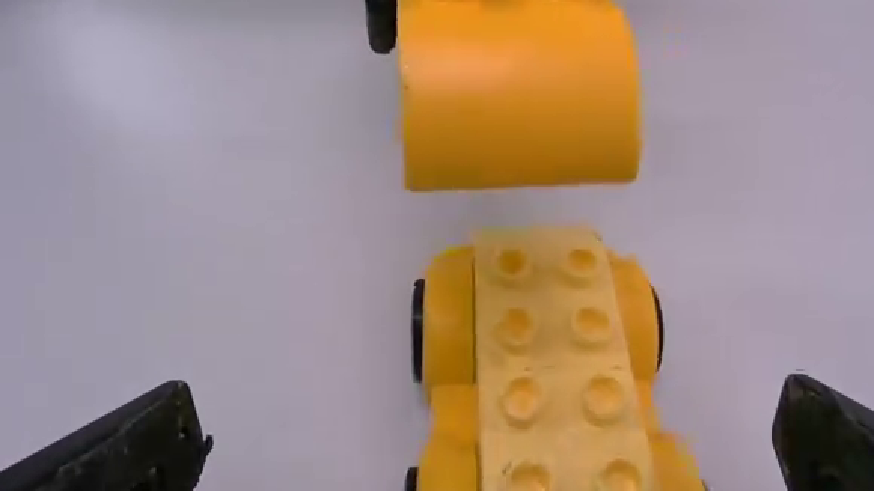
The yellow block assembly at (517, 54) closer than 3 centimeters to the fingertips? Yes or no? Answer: No
